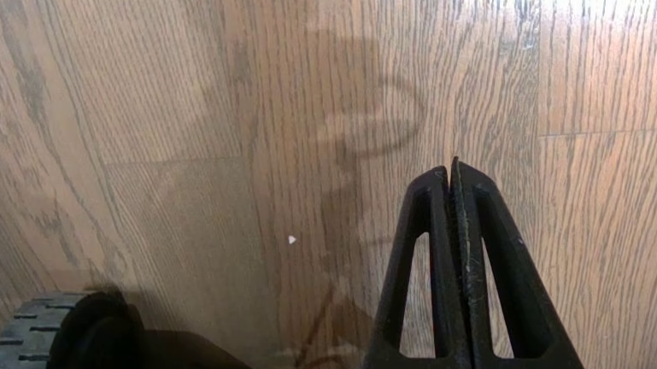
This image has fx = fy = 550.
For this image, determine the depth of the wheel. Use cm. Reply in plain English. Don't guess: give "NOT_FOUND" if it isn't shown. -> Somewhere near 46.7cm.
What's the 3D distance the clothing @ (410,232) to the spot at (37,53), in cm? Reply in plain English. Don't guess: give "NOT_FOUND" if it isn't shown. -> NOT_FOUND
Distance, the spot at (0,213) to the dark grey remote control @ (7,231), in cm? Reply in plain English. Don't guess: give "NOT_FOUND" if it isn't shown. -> NOT_FOUND
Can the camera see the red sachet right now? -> no
